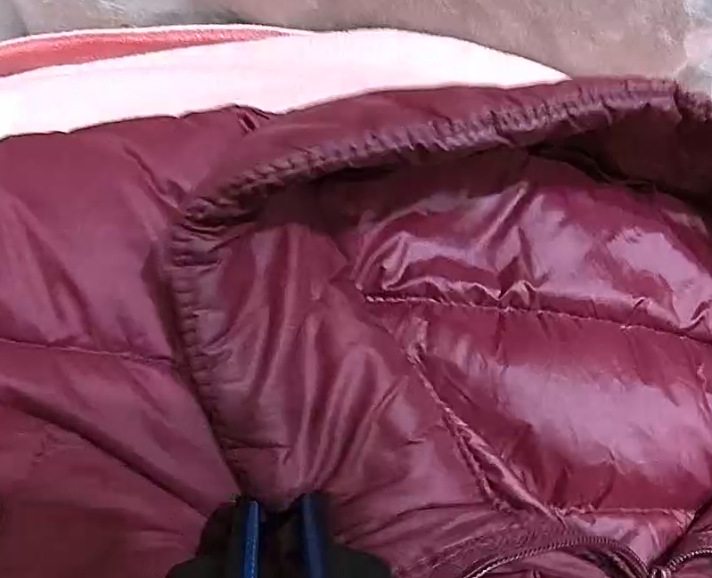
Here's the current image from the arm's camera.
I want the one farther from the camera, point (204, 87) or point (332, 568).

point (204, 87)

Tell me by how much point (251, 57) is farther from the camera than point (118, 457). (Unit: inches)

roughly 4.9 in

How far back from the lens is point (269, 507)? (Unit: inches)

roughly 4.3 in

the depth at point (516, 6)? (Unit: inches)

roughly 9.5 in

